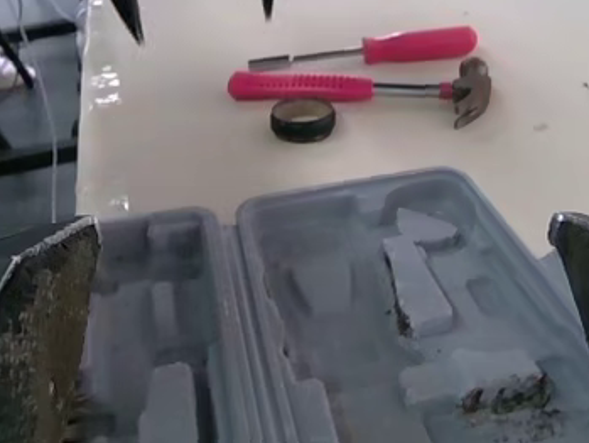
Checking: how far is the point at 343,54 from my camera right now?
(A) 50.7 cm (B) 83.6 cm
A
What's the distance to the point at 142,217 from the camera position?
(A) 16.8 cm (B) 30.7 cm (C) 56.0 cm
B
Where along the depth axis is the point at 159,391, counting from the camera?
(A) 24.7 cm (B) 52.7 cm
A
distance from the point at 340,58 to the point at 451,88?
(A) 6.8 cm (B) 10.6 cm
B
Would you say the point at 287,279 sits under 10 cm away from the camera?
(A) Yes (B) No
B
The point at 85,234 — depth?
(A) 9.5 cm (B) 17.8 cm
A
